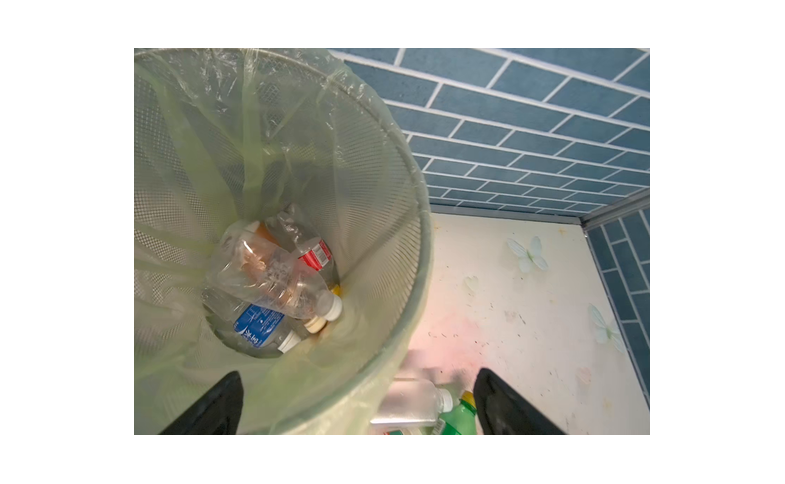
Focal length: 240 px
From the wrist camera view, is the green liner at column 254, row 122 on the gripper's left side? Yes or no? Yes
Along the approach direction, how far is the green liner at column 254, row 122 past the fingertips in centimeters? 20.2 cm
